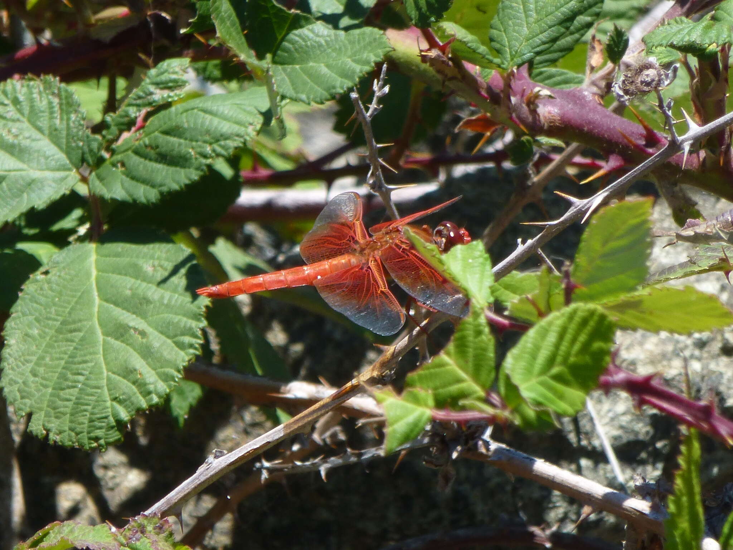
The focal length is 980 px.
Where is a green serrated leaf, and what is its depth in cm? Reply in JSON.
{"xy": [179, 145], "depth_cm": 19.3}
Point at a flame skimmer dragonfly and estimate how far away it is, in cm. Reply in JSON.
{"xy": [363, 267], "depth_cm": 20.4}
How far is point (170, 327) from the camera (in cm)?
18.3
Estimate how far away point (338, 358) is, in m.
0.25
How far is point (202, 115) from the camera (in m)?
0.19
